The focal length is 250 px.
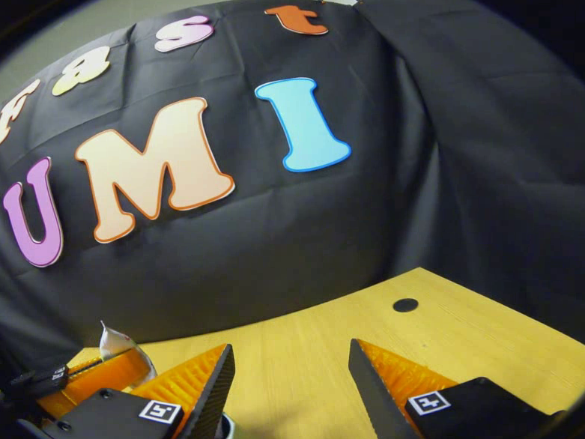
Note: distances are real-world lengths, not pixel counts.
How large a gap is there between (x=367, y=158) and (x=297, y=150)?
0.535 ft

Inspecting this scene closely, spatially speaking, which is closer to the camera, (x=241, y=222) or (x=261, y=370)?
(x=261, y=370)

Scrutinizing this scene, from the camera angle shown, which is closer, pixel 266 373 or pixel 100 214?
pixel 266 373

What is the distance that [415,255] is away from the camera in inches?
21.80

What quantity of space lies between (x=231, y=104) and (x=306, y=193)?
0.301m

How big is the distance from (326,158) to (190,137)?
0.308m

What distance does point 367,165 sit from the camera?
1.726 ft

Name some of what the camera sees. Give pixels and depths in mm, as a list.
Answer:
- table (482,335): 231 mm

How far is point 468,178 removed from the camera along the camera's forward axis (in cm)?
52.5

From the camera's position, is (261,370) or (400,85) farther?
(400,85)

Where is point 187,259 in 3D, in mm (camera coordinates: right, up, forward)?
(-226, -94, 475)

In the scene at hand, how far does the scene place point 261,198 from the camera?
1.628 ft

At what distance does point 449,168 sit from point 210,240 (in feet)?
2.207

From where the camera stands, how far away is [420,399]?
55 millimetres

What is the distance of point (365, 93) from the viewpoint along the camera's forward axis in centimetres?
53.5

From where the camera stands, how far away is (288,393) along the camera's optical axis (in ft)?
0.851

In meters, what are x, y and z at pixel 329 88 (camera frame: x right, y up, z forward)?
(0.095, 0.379, 0.520)

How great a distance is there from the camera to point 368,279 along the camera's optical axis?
1.772 ft
